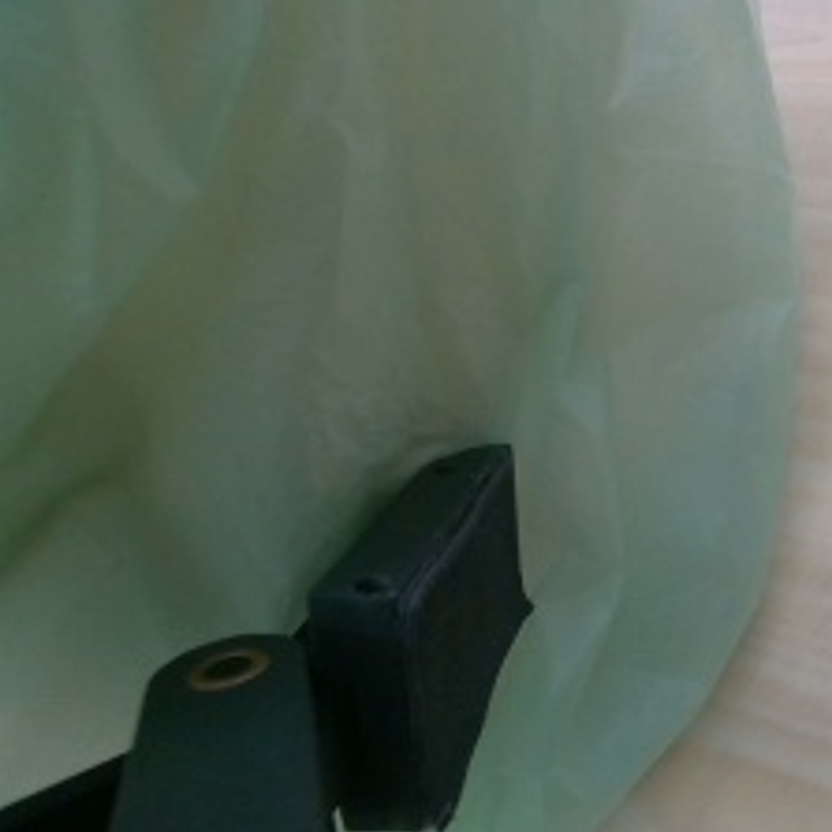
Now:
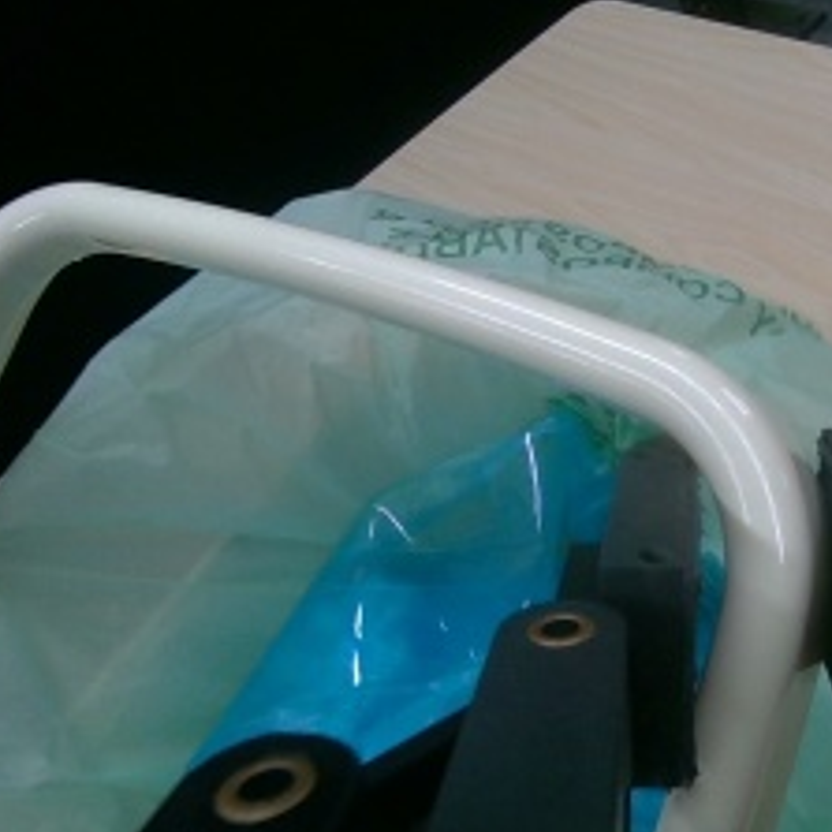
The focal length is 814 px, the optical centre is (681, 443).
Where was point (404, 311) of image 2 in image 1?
out of view
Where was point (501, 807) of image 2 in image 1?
on the gripper
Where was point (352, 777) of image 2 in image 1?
on the gripper
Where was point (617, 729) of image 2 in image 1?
on the gripper
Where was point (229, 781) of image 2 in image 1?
on the gripper
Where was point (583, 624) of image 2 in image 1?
on the gripper
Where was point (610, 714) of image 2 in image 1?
on the gripper
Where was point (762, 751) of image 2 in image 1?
moved
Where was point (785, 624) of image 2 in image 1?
moved
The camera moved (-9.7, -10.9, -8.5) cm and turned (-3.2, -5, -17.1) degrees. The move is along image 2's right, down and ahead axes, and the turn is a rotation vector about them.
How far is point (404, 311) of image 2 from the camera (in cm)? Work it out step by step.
Match in image 1: out of view, so can't triangulate
Estimated depth ≈ 12.2 cm
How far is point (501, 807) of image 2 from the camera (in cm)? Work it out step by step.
Match in image 1: it moves with the camera, so can't triangulate
Estimated depth ≈ 5.1 cm
